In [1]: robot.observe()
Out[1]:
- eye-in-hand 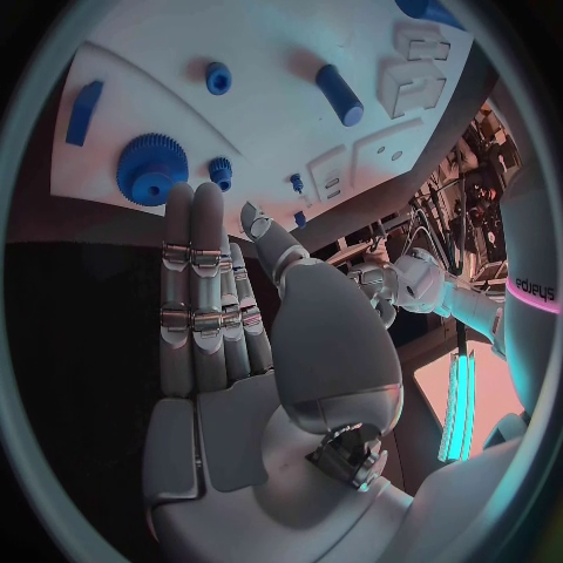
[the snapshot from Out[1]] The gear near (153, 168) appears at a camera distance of eight centimetres.
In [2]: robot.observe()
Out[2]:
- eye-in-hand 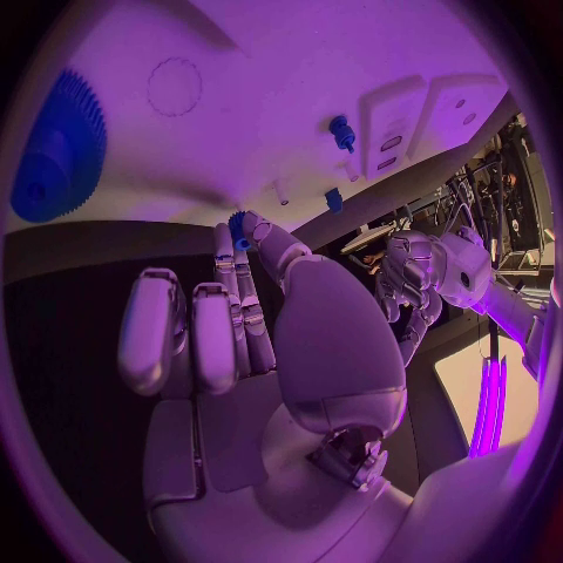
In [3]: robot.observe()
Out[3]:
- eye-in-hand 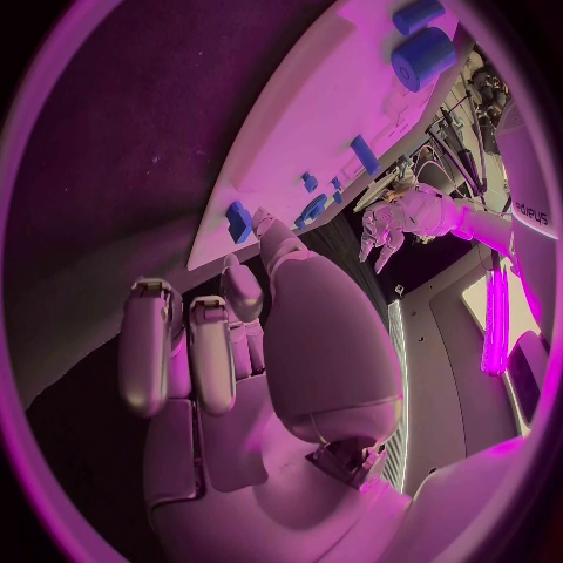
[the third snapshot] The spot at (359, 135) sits thirteen centimetres from the camera.
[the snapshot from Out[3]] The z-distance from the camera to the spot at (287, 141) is nine centimetres.
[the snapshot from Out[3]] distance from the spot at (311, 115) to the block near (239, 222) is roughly eight centimetres
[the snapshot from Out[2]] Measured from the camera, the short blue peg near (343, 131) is eight centimetres away.
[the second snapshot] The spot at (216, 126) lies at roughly six centimetres from the camera.
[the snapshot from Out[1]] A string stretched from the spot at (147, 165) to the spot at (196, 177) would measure six centimetres.
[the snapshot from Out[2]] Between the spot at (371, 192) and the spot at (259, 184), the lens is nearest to the spot at (259, 184).
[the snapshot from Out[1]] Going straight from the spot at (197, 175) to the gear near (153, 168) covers five centimetres.
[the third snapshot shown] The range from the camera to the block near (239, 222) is twelve centimetres.
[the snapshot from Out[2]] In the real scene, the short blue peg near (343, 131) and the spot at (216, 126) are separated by eight centimetres, point to point.
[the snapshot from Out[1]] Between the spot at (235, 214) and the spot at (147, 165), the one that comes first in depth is the spot at (147, 165).
